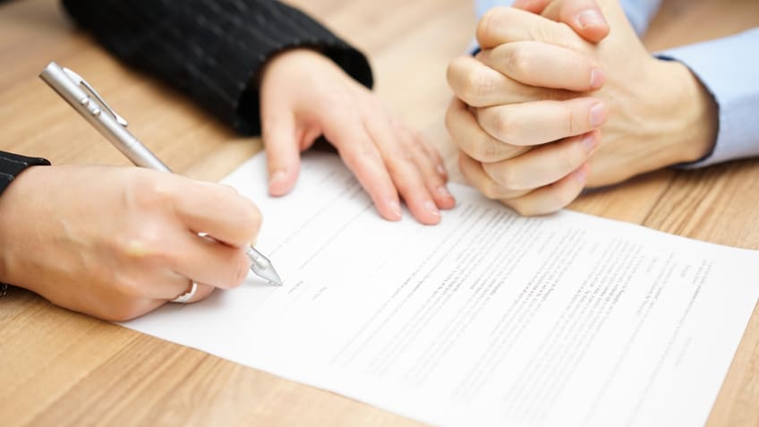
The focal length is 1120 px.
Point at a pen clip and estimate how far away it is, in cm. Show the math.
Position in the image: (95, 94)
Opposite edges: (63, 68), (126, 125)
Size in pixels = sqrt((126 - 63)^2 + (125 - 68)^2) = 85 px
Real size ≈ 3.5 cm
Depth = focal length * real size / size in pixels = 1120 * 3.5 / 85 = 46.1 cm
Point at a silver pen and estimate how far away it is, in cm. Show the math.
Position in the image: (125, 139)
Opposite edges: (45, 67), (281, 284)
Size in pixels = sqrt((281 - 45)^2 + (284 - 67)^2) = 321 px
Real size ≈ 13.4 cm
Depth = focal length * real size / size in pixels = 1120 * 13.4 / 321 = 46.8 cm
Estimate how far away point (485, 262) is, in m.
0.487
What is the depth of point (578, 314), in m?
0.454
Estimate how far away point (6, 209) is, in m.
0.464
